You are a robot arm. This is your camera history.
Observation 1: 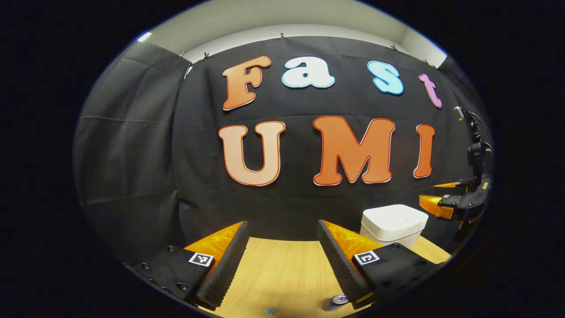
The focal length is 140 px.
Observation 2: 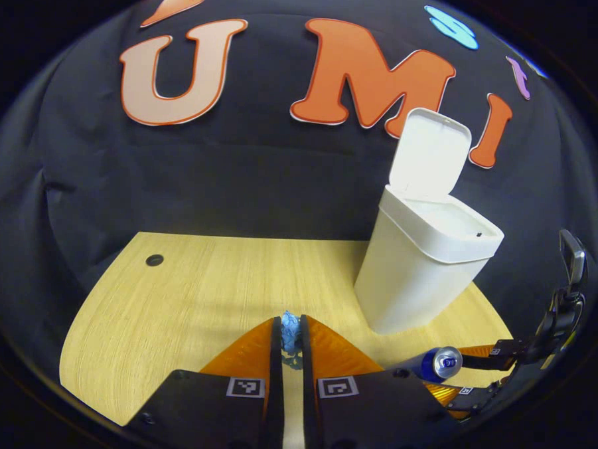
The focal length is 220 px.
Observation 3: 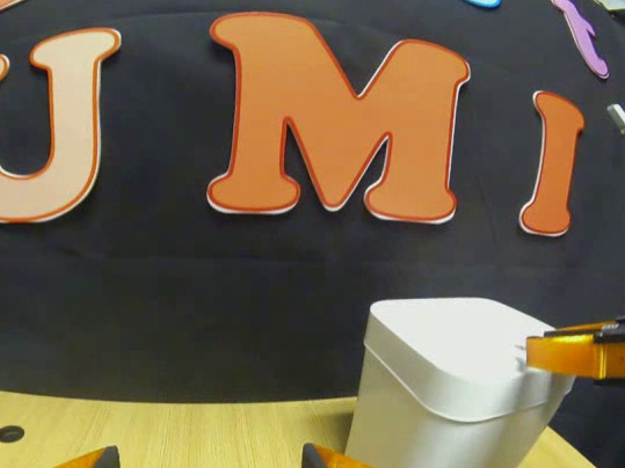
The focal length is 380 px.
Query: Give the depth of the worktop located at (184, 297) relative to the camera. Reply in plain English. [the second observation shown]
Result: The depth is 384 mm.
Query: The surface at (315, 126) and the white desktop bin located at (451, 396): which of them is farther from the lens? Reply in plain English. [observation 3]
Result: Looks like the surface at (315, 126).
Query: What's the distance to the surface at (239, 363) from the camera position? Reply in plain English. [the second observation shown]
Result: The camera is 71 mm from the surface at (239, 363).
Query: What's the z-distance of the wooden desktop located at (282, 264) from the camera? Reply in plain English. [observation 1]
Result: 411 mm.
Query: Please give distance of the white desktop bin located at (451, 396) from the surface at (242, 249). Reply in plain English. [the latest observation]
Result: My estimate is 317 mm.
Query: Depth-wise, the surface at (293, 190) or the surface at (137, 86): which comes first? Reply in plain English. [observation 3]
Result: The surface at (137, 86), it seems.
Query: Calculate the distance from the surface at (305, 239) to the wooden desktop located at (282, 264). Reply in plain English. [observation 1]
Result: 187 mm or so.
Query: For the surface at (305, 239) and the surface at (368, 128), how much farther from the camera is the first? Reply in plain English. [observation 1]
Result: By about 93 mm.
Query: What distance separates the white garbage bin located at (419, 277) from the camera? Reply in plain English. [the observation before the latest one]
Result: Depth: 268 mm.
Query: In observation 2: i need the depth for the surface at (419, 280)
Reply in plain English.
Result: It's roughly 271 mm from the lens.
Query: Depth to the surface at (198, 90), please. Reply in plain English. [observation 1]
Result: Roughly 559 mm from the viewpoint.
